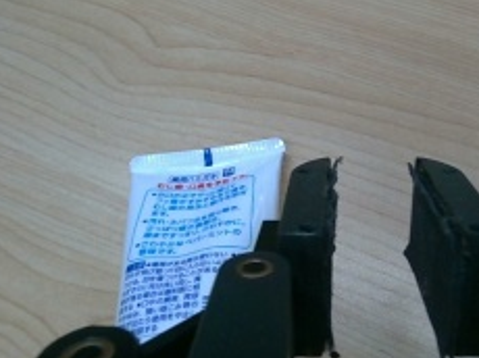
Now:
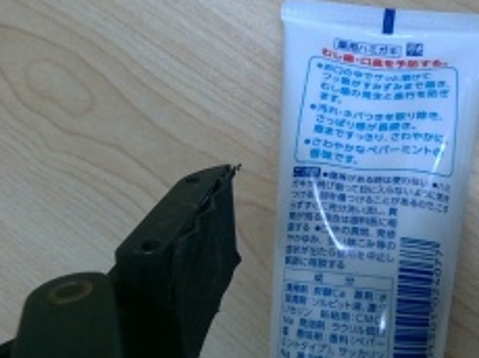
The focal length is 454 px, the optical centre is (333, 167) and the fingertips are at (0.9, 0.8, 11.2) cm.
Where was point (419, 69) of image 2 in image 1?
[229, 183]
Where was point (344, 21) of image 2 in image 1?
[176, 164]
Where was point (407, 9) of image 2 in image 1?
[219, 146]
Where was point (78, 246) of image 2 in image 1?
out of view
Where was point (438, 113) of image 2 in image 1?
[237, 205]
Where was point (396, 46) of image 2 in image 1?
[215, 172]
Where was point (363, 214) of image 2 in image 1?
[175, 286]
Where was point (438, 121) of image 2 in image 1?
[237, 211]
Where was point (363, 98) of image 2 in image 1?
[187, 210]
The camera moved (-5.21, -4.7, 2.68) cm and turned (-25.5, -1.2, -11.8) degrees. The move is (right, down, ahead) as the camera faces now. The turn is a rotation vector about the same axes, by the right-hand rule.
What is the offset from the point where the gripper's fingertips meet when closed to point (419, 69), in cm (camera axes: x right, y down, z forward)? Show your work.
In image 1: (229, 183)
Lens distortion: small
With the camera's turn undone = (229, 183) rotated by (25.5, 1.2, 11.8) degrees = (250, -52)
Parallax in x = 250 - 419 = -169 px
Pixels from centre = 250 - 333 = -83 px
Depth = (focal length × move right - pixels from centre × move ahead) / parallax = (454 × (-5.21) - (-83) × 2.68) / (-169) = (-2365.34 - (-222.44)) / (-169) = -2142.9 / (-169) = 12.7 cm
Right of the camera = (x - centre x) × depth / focal length = (419 - 333) × 12.7 / 454 = 2.4 cm
Down from the camera = (y - centre y) × depth / focal length = (69 - 167) × 12.7 / 454 = -2.7 cm
Offset = (right, down, depth) - fingertips = (2.4, -2.7, 12.7) - (0.9, 0.8, 11.2) = (1.5, -3.5, 1.5) cm
Between the fingers? no
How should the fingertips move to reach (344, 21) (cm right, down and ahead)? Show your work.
In image 1: (176, 164)
Lens distortion: small
With the camera's turn undone = (176, 164) rotated by (25.5, 1.2, 11.8) degrees = (194, -88)
Parallax in x = 194 - 344 = -150 px
Pixels from centre = 194 - 333 = -139 px
Depth = (focal length × move right - pixels from centre × move ahead) / parallax = (454 × (-5.21) - (-139) × 2.68) / (-150) = (-2365.34 - (-372.52)) / (-150) = -1992.82 / (-150) = 13.3 cm
Right of the camera = (x - centre x) × depth / focal length = (344 - 333) × 13.3 / 454 = 0.3 cm
Down from the camera = (y - centre y) × depth / focal length = (21 - 167) × 13.3 / 454 = -4.3 cm
Offset = (right, down, depth) - fingertips = (0.3, -4.3, 13.3) - (0.9, 0.8, 11.2) = (-0.6, -5.1, 2.1) cm
Between the fingers? no
